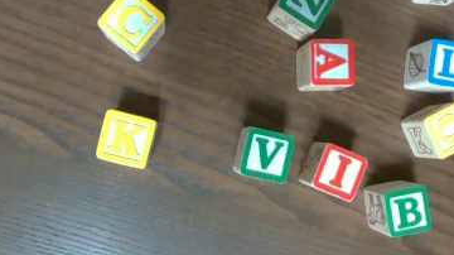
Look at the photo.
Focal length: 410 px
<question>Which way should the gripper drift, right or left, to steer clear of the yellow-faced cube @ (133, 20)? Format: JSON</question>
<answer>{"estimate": "right"}</answer>
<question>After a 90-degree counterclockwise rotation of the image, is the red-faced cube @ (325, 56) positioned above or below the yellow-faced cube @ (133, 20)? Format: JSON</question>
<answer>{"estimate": "above"}</answer>
